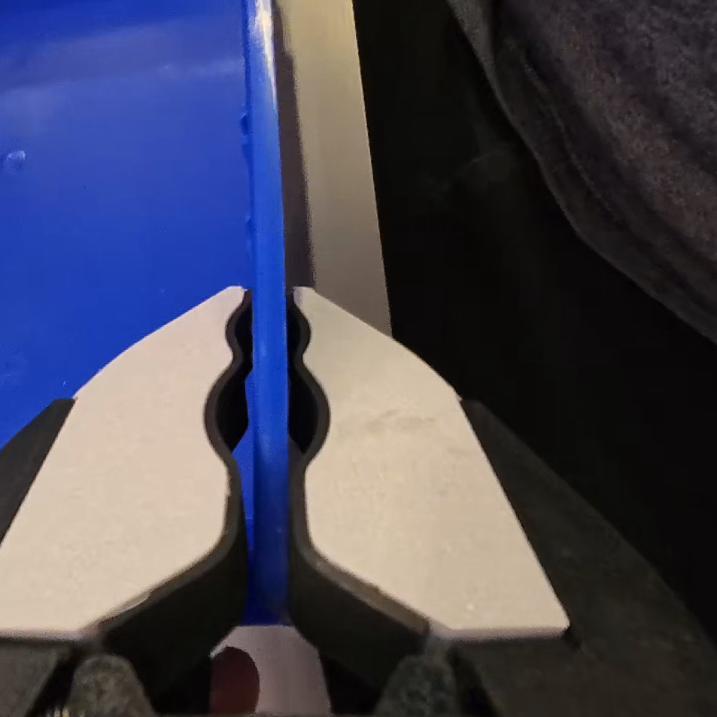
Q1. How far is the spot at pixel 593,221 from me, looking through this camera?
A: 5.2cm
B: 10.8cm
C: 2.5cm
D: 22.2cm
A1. D

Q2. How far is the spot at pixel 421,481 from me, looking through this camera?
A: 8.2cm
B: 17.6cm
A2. A

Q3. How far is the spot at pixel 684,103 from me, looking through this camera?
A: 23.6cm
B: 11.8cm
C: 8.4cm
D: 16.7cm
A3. D

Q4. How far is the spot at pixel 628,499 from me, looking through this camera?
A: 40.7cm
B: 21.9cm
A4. B

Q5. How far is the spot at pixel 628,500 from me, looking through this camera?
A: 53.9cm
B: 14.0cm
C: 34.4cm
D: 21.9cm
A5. D

